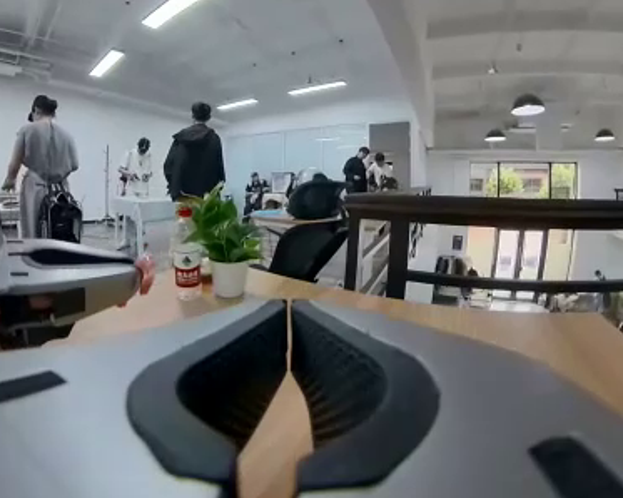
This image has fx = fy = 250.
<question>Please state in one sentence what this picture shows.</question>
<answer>The picture shows a gripper above a wooden table that holds a bottle and a potted plant, with several people in a bright indoor space behind it.</answer>
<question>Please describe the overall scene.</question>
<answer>A grey and black gripper occupies the foreground above a wooden table, on which a bottle with a red label and a green plant in a white pot stand side by side. Behind the table are a black office chair, a dark railing and several people standing in a white-walled workspace. Ceiling lights illuminate the room, and a large window and glass doors are visible on the right.</answer>
<question>Find which of the spot at pixel x=134, y=89 and the potted plant at x=224, y=243 lies farther from the camera.</question>
<answer>The spot at pixel x=134, y=89</answer>
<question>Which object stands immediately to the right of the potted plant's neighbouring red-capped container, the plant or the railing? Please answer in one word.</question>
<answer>Plant</answer>
